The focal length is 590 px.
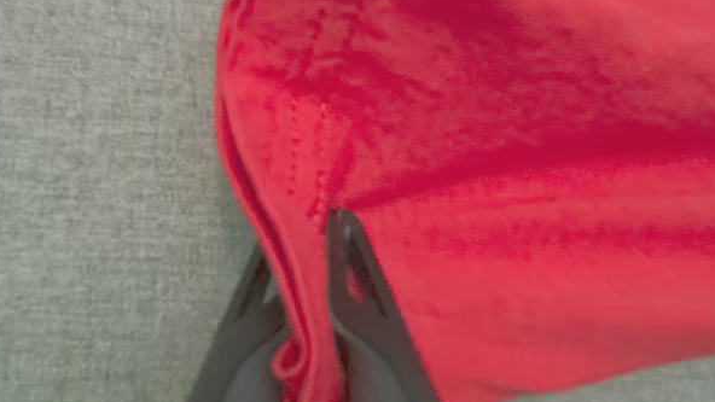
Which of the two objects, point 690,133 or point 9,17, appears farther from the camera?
point 690,133

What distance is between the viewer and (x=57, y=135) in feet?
0.335

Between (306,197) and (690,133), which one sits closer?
(306,197)

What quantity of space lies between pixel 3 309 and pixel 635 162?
0.125m

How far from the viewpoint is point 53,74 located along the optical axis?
10.5 centimetres

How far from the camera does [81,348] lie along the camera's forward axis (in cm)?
9.4

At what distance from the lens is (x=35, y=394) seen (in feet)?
0.295

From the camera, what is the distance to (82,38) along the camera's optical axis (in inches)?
4.29

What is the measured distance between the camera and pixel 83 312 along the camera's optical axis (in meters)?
0.095

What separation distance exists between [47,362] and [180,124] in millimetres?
48

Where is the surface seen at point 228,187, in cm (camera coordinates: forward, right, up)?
(10.8, -2.4, 0.3)

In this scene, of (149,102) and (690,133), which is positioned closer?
(149,102)

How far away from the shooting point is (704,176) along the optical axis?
0.438 feet

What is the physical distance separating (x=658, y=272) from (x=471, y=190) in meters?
0.043

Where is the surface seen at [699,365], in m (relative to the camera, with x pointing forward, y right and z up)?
(0.127, 0.069, -0.033)

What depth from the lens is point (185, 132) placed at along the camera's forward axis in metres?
0.109

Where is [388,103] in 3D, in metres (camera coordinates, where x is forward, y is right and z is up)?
(0.111, 0.005, 0.018)

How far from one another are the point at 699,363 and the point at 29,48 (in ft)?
0.484

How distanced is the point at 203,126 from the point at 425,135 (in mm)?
42

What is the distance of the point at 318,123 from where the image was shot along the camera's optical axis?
4.27 inches

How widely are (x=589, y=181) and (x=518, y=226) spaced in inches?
0.76
